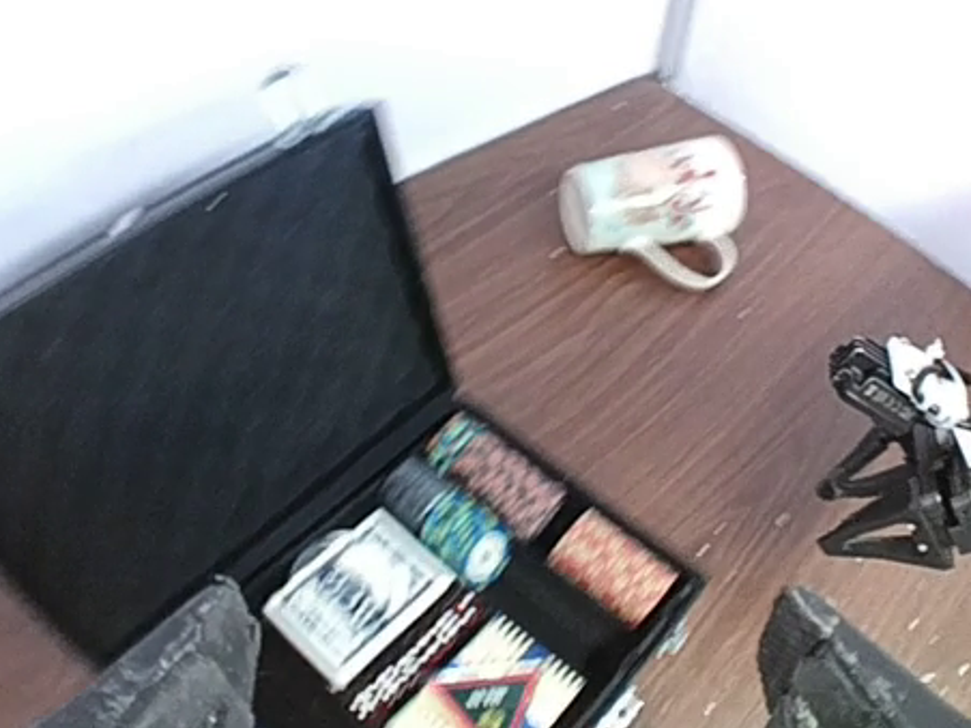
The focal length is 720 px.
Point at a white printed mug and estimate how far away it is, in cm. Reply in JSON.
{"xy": [645, 200], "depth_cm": 59.4}
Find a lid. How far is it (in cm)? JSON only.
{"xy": [129, 419], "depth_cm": 32.1}
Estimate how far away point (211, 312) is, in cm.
34.7
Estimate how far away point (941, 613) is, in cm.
40.5
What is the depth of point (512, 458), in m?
0.441
